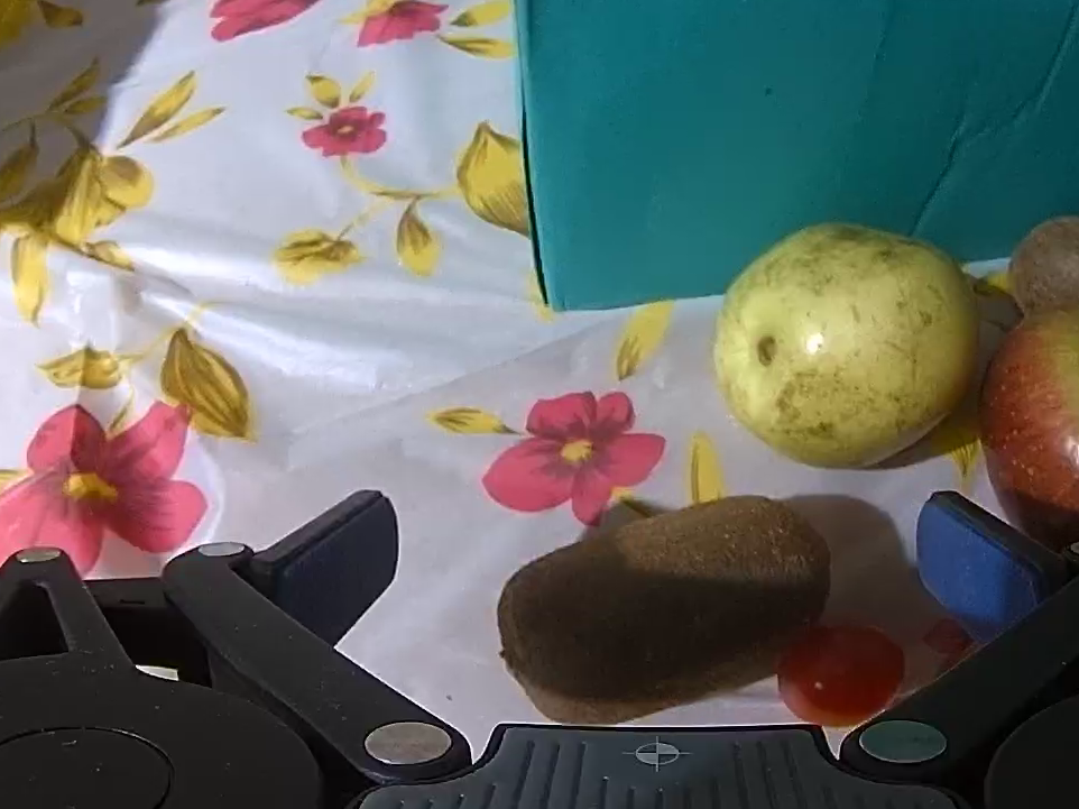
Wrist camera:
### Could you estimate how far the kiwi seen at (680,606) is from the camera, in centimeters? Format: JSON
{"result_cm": 15.0}

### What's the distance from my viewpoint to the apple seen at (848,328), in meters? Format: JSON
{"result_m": 0.173}

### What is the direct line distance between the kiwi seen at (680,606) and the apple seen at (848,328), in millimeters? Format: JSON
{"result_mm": 67}

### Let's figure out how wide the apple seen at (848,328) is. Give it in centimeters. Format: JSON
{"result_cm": 6.0}

